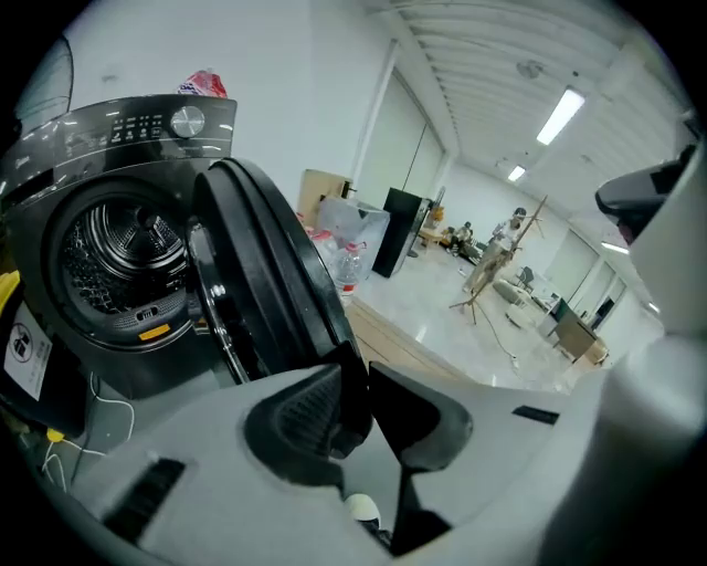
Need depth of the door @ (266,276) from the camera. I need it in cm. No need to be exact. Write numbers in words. Nine centimetres.
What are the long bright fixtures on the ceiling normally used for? They are used to light up the room.
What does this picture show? A gripper is held near a dark front-loading laundry machine with its round door open, in a large white room where a person stands by a wooden stand in the background.
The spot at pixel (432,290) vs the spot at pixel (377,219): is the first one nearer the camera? No.
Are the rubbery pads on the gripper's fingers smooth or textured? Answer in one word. Textured
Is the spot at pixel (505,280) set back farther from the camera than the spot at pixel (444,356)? Yes.
